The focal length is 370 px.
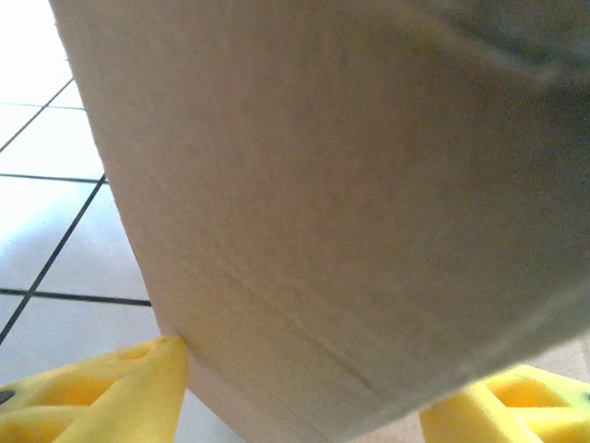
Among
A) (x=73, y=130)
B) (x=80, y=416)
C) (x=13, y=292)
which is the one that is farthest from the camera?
(x=73, y=130)

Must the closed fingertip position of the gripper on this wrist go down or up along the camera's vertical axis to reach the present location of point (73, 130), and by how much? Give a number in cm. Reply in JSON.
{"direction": "up", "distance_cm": 11.8}

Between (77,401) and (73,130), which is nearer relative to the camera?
(77,401)

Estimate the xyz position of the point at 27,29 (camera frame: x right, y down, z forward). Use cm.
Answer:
(-32.9, -23.9, 44.7)

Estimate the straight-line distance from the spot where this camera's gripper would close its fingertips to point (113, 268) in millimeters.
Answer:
178

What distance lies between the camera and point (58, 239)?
24.3cm

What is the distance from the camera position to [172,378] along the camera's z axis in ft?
0.281

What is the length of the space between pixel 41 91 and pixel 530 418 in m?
0.461

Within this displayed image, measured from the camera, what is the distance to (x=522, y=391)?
0.232 feet

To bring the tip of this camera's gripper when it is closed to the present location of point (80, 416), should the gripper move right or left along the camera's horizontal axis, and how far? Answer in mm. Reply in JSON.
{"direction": "left", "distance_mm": 36}

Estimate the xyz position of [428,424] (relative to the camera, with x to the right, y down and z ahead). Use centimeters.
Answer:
(3.2, 4.7, 8.4)

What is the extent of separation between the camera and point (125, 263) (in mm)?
232

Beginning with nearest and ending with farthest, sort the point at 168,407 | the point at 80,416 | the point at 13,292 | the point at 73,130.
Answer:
the point at 80,416, the point at 168,407, the point at 13,292, the point at 73,130

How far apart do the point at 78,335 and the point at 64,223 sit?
91 millimetres

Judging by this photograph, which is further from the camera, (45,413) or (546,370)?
(546,370)

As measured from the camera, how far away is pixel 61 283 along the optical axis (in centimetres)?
22.1

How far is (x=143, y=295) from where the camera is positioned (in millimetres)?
217

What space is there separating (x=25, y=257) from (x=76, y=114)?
0.170 m

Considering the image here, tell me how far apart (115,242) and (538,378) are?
241 millimetres

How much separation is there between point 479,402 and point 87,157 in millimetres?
326

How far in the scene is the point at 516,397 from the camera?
2.82 inches

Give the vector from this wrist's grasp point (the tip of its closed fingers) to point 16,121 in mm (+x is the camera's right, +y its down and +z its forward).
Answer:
(-258, -129, 240)

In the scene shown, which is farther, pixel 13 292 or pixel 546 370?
pixel 13 292

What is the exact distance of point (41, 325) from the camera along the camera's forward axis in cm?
20.2

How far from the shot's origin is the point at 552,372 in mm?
191

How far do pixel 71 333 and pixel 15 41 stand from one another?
416mm

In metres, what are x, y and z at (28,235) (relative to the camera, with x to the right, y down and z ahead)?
(-0.180, 0.008, 0.245)
